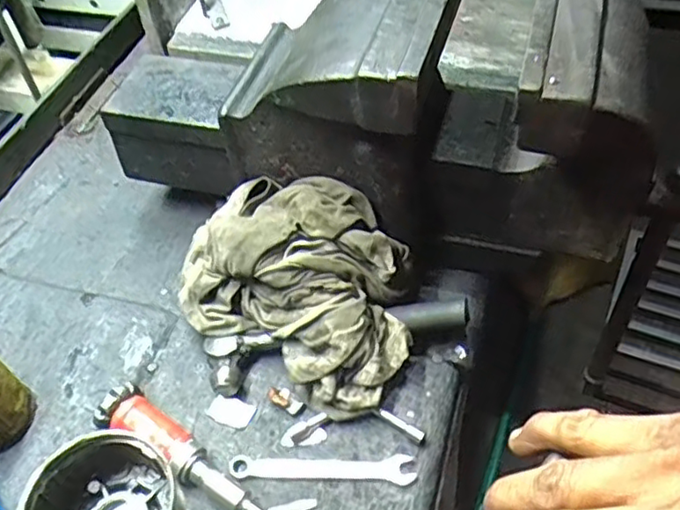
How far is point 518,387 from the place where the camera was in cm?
154.1

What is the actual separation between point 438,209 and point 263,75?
20.6 centimetres

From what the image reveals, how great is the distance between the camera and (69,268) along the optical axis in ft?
2.392

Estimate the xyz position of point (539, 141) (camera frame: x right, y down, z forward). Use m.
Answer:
(0.141, -0.081, 0.455)

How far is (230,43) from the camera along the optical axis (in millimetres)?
951

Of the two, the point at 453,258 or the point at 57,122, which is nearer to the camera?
the point at 453,258

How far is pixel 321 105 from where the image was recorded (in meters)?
0.499

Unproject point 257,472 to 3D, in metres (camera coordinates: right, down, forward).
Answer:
(-0.072, 0.189, 0.557)

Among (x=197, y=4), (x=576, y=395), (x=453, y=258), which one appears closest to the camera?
(x=453, y=258)

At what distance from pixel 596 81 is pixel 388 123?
0.147 m

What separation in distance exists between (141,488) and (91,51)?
28.70 inches

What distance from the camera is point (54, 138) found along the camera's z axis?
862 millimetres

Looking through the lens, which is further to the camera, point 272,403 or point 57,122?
point 57,122

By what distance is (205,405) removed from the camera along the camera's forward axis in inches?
23.73

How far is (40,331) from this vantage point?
67.0 cm

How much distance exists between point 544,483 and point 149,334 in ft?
1.666

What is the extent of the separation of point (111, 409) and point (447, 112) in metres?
0.399

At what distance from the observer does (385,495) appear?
1.767ft

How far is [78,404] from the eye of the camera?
1.998ft

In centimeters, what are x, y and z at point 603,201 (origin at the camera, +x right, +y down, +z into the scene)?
(22.2, -4.5, 54.0)

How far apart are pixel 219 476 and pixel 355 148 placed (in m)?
0.299

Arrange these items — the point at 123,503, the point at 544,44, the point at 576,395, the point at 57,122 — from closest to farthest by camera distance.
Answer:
the point at 123,503 → the point at 544,44 → the point at 57,122 → the point at 576,395

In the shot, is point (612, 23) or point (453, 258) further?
point (453, 258)
